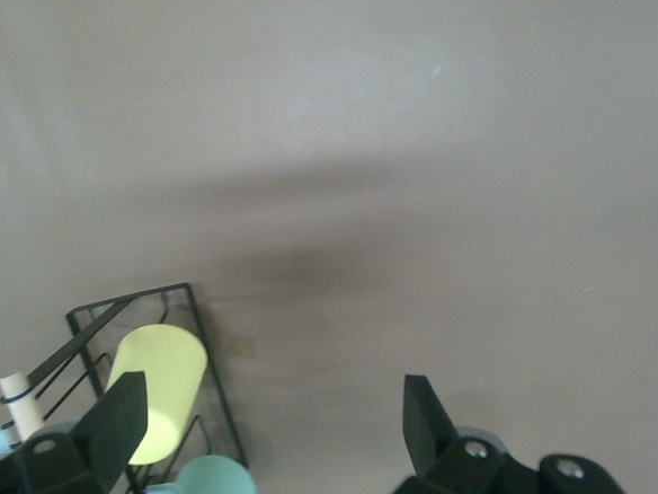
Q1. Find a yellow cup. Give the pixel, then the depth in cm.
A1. (159, 394), 30 cm

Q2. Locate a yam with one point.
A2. not in the image

